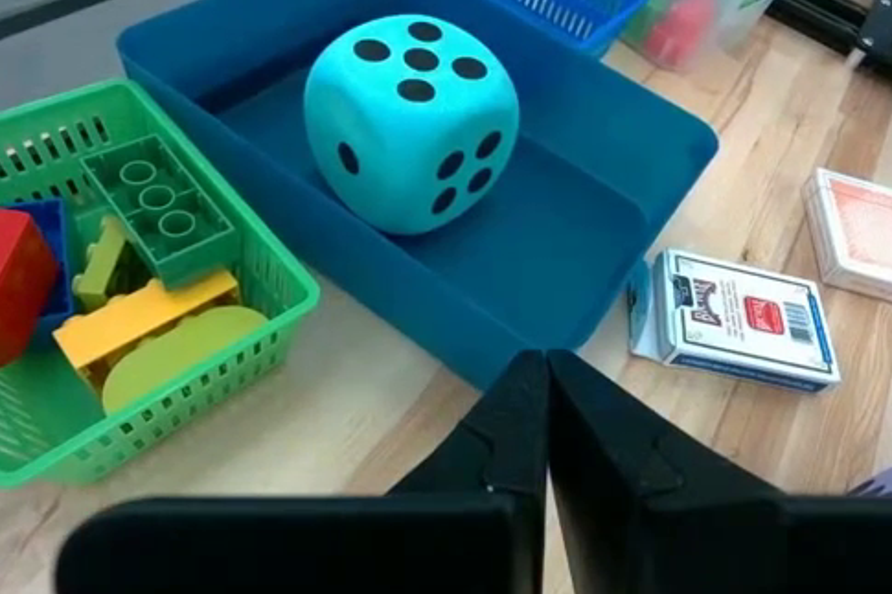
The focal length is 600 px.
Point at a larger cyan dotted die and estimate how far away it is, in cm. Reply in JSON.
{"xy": [411, 122], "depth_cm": 25.5}
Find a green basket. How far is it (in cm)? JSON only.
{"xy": [15, 434], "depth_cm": 20.1}
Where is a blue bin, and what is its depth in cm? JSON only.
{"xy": [512, 308], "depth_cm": 31.1}
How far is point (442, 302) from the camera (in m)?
0.239
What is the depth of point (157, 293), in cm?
23.4
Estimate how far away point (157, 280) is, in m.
0.232
